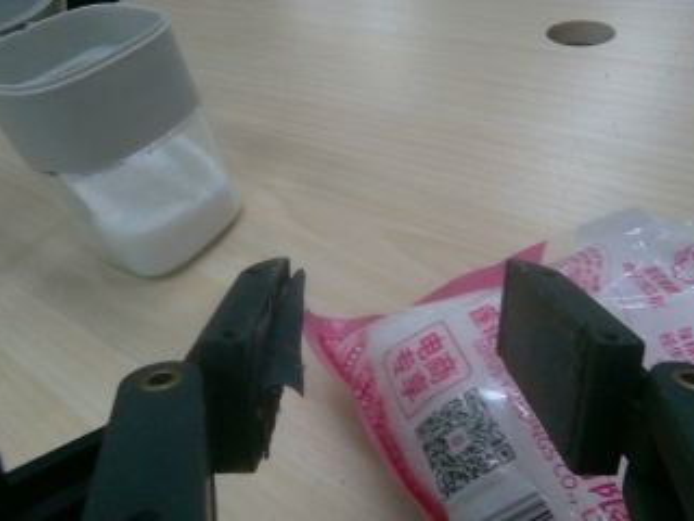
- Estimate the true distance between point (183, 389) and point (3, 194). (Unit: millimeters)
= 349
- Estimate how far point (460, 224) lies from point (252, 326) in the physical scene. (Unit: millimeters)
= 178
- Point (252, 326) vs point (183, 153): is the first one farther from the camera? Return a boolean.
= False
- How far from the camera would you say point (183, 389) is, in millimeters?
= 65
- Work out how far point (460, 224) is from the camera's viewpoint. (Unit: millimeters)
= 234
- For this image, determine the depth of point (3, 194). (Unit: millimeters)
= 330
- Work out how far point (404, 140) is from the camera's viewpoint. (Unit: millimeters)
= 292
- distance point (315, 105) and point (404, 140)
(Unit: millimeters)
= 84
